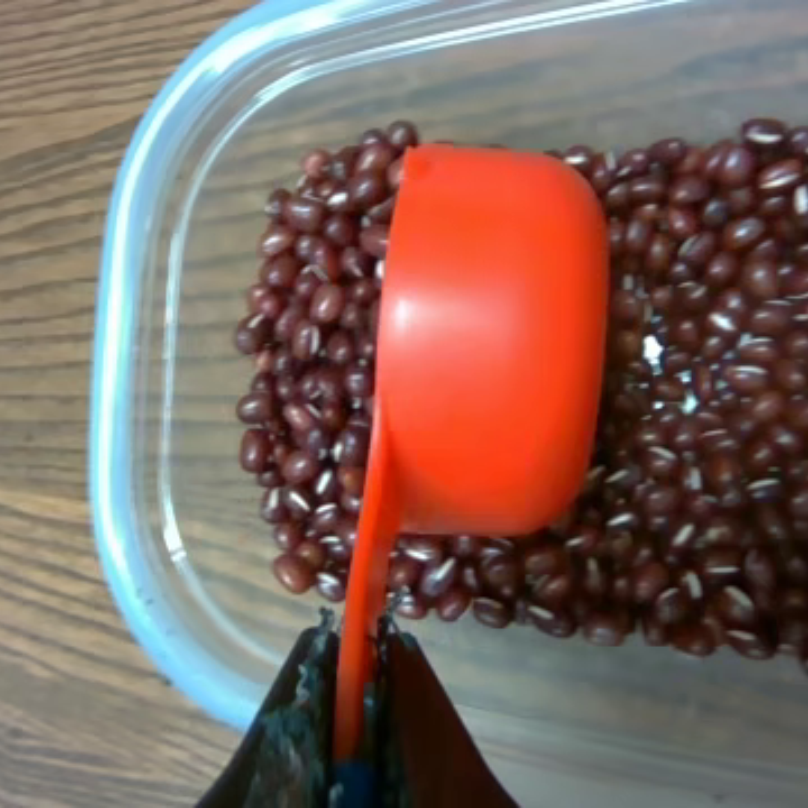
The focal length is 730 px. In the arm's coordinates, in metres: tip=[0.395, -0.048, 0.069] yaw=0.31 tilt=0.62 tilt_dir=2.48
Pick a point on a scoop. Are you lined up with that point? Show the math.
Scoop: pixel (494, 292)
Going straight down, the gripper lands at: (455, 609)
Offset right in the image ≈ 0.016 m
Offset up in the image ≈ 0.049 m
Image right, in the arm's axes = (cos(yaw), sin(yaw)) = (cos(0.31), sin(0.31)) = (0.952, 0.305)
Image up, in the arm's axes = (-sin(yaw), cos(yaw)) = (-0.305, 0.952)
Move = offset right · image right + offset up · image up = 0.016 · (0.952, 0.305) + 0.049 · (-0.305, 0.952) = (0.000, 0.052) m
Goal = tip + move = (0.395, -0.048) + (0.000, 0.052) = (0.395, 0.004) m
Distance to move = √(0.000² + 0.052²) = 0.052 m
Lined up (within 0.02 m)? 0.052 ≥ 0.02, so no
